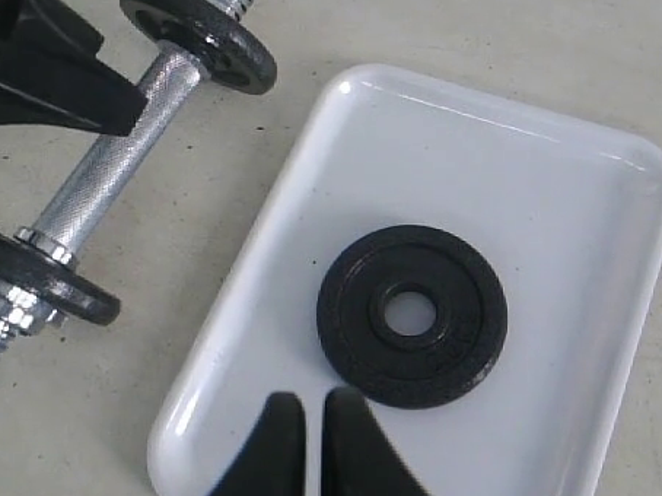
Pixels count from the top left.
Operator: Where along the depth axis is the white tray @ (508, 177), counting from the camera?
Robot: 39.5 centimeters.
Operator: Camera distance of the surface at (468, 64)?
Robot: 42.9 centimeters.
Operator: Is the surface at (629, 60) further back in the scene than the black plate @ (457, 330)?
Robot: Yep.
